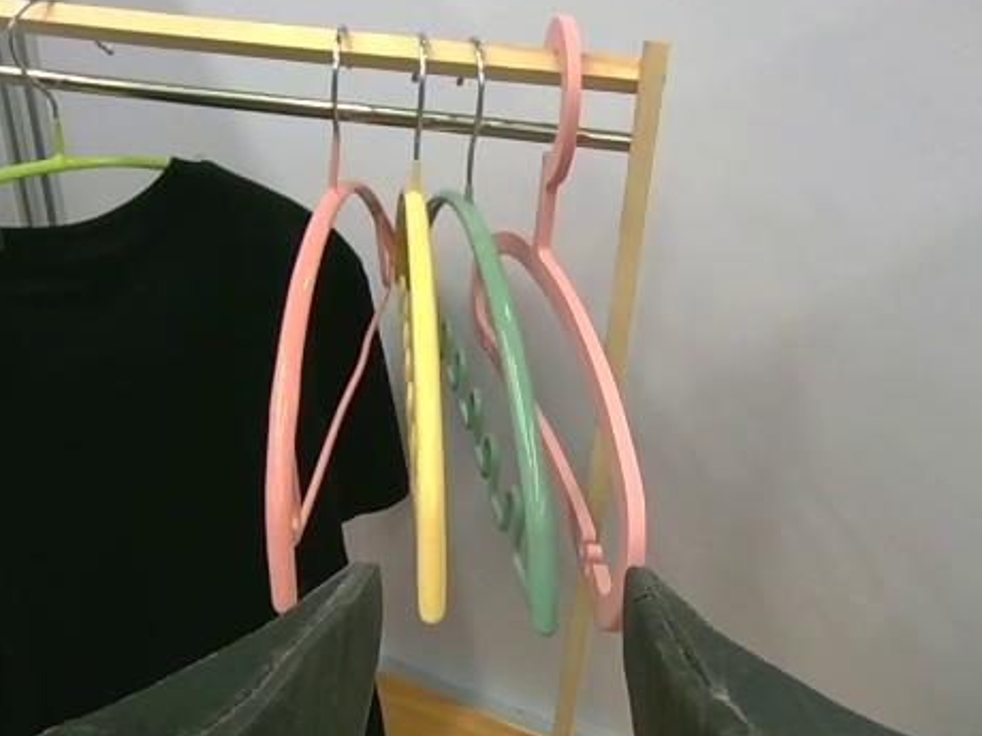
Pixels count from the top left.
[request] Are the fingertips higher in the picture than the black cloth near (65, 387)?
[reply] No
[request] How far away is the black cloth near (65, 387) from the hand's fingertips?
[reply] About 44.6 cm
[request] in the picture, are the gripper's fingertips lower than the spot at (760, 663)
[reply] No
